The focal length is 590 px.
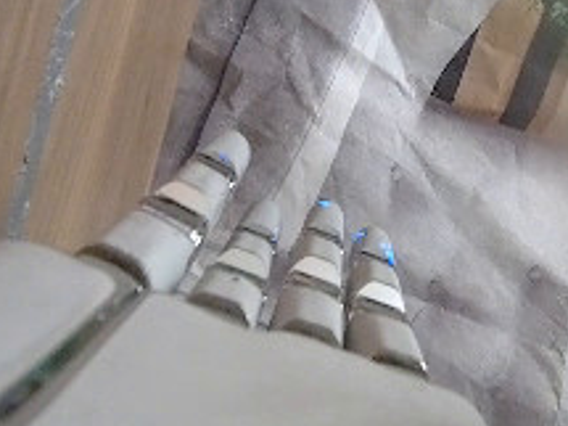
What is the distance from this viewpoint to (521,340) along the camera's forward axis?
515mm

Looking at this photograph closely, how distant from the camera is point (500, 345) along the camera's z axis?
0.514 meters

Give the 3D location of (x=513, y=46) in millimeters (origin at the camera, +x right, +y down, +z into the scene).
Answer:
(213, -141, 514)

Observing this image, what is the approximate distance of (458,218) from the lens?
1.705 feet

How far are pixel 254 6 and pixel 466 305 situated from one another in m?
0.307

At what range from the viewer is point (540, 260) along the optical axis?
522 mm

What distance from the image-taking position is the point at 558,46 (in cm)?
50.6

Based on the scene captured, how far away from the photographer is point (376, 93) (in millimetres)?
528

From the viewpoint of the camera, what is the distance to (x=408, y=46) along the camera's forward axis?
21.05 inches

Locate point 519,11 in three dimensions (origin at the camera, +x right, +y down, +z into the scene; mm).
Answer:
(215, -168, 505)

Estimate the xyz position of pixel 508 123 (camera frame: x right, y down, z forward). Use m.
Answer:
(0.216, -0.079, 0.535)

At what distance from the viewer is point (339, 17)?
20.74 inches

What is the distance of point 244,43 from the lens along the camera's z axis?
0.513 metres

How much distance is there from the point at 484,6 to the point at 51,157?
396 millimetres
